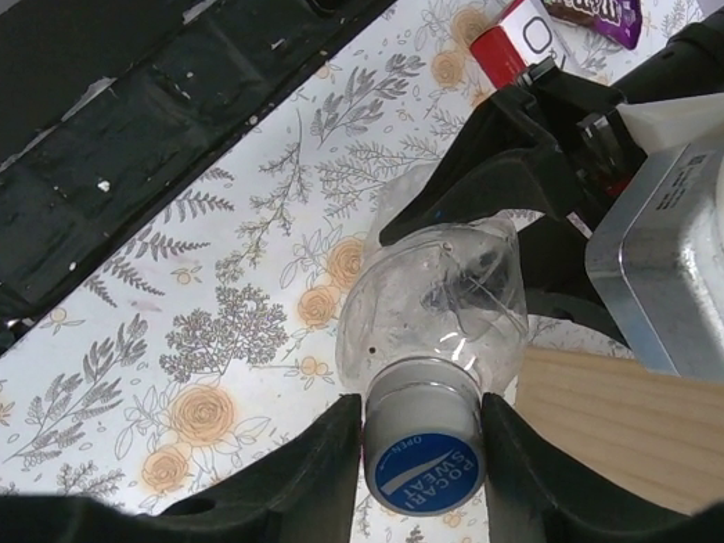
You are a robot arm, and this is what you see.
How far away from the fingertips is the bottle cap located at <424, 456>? approx 0.024 m
